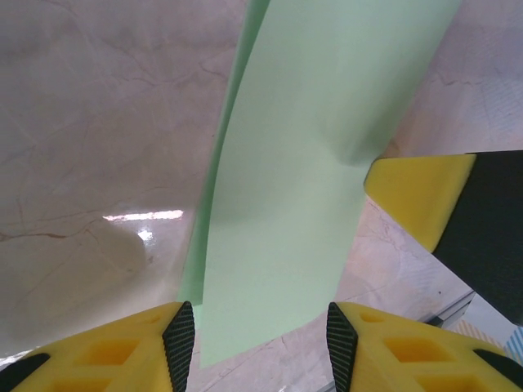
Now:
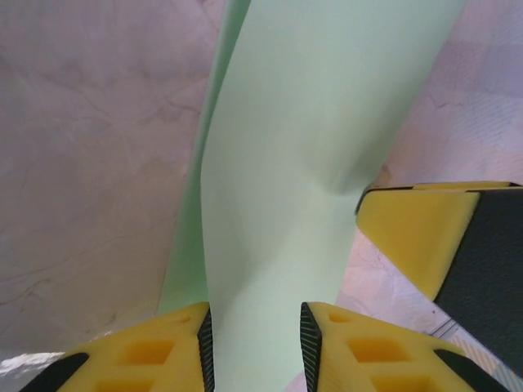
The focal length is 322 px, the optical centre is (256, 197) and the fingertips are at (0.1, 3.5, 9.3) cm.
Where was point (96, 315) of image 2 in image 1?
[137, 256]
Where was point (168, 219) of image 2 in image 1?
[198, 174]
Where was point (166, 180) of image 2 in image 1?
[197, 138]
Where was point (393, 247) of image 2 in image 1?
[397, 209]
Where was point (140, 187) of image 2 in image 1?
[176, 143]
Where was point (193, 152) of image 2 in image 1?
[220, 114]
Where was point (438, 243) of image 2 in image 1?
[436, 202]
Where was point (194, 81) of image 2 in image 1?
[223, 49]
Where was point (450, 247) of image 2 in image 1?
[449, 202]
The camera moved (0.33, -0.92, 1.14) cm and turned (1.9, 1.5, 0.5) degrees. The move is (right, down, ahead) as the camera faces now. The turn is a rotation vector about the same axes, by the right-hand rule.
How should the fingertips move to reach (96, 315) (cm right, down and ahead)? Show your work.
Same point in image 1: (137, 256)
Lens distortion: small
Without the rotation = (137, 256) rotated by (-1.9, -1.5, -0.5) degrees = (127, 269)
Parallax in y = 269 - 315 = -46 px
Pixels from centre = 269 - 197 = 72 px
Depth = (focal length * move down - pixels from centre * move ahead) / parallax = (322 * (-0.92) - 72 * 1.14) / (-46) = (-296.24 - 82.08) / (-46) = -378.32 / (-46) = 8.2 cm
Right of the camera = (x - centre x) * depth / focal length = (96 - 256) * 8.2 / 322 = -4.1 cm
Down from the camera = (y - centre y) * depth / focal length = (315 - 197) * 8.2 / 322 = 3.0 cm
Offset = (right, down, depth) - fingertips = (-4.1, 3.0, 8.2) - (0.1, 3.5, 9.3) = (-4.2, -0.5, -1.1) cm
Would closing now pinch that exact spot? maybe
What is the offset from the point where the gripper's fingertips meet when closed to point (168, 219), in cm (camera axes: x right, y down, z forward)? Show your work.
Same point in image 1: (198, 174)
Lens distortion: small
Without the rotation = (198, 174) rotated by (-1.9, -1.5, -0.5) degrees = (189, 185)
Parallax in y = 185 - 219 = -34 px
Pixels from centre = 185 - 197 = -12 px
Depth = (focal length * move down - pixels from centre * move ahead) / parallax = (322 * (-0.92) - (-12) * 1.14) / (-34) = (-296.24 - (-13.68)) / (-34) = -282.56 / (-34) = 8.3 cm
Right of the camera = (x - centre x) * depth / focal length = (168 - 256) * 8.3 / 322 = -2.3 cm
Down from the camera = (y - centre y) * depth / focal length = (219 - 197) * 8.3 / 322 = 0.6 cm
Offset = (right, down, depth) - fingertips = (-2.3, 0.6, 8.3) - (0.1, 3.5, 9.3) = (-2.4, -2.9, -1.0) cm
Would closing now pinch that exact spot? no
